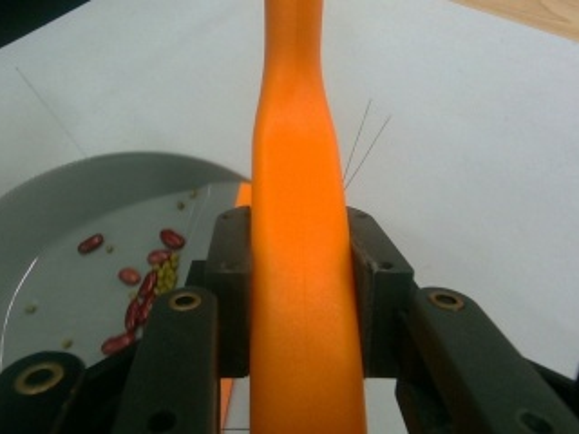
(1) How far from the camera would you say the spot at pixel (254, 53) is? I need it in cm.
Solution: 31.2
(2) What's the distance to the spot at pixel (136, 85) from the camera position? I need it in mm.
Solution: 308
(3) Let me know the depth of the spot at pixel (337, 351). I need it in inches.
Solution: 3.0
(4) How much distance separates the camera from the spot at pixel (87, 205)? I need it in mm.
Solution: 224
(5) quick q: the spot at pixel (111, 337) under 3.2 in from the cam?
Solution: No.
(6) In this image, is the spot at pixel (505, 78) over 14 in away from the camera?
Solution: No.
